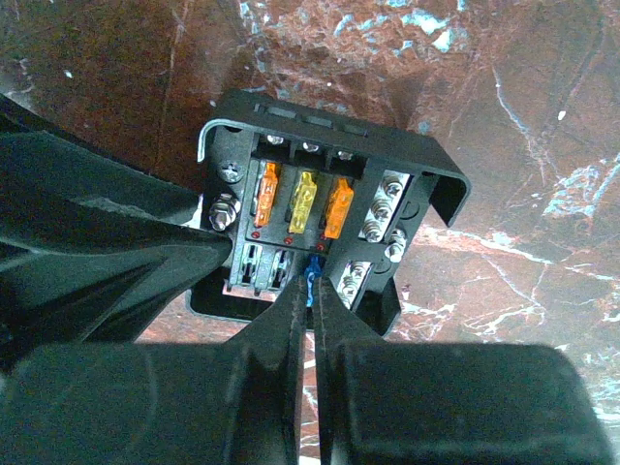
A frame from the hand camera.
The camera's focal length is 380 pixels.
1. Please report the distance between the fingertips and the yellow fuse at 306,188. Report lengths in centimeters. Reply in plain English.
Distance is 4.1 cm.
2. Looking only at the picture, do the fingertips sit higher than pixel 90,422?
Yes.
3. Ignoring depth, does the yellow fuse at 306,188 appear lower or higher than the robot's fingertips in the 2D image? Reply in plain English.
In the 2D image, the yellow fuse at 306,188 appears higher than the robot's fingertips.
